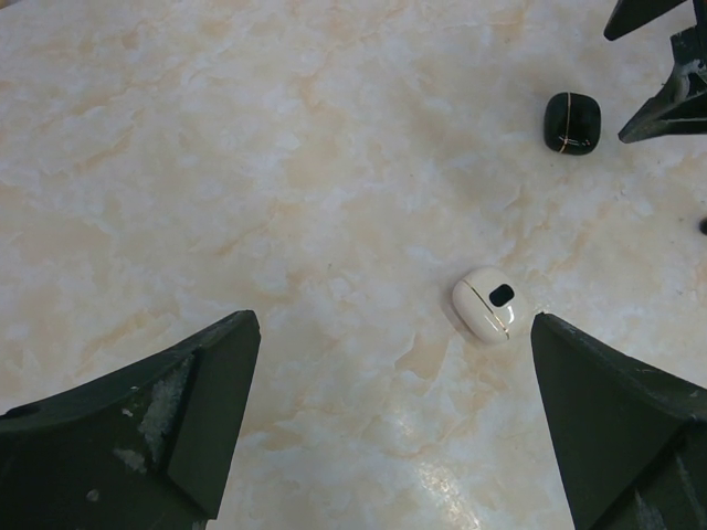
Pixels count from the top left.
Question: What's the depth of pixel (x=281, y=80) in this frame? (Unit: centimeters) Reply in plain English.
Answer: Measured from the camera, pixel (x=281, y=80) is 41.6 centimeters away.

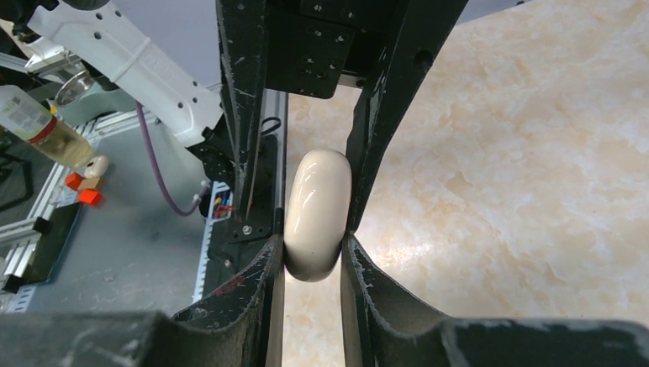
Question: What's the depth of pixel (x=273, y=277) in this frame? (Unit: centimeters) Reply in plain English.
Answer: Measured from the camera, pixel (x=273, y=277) is 10.0 centimeters away.

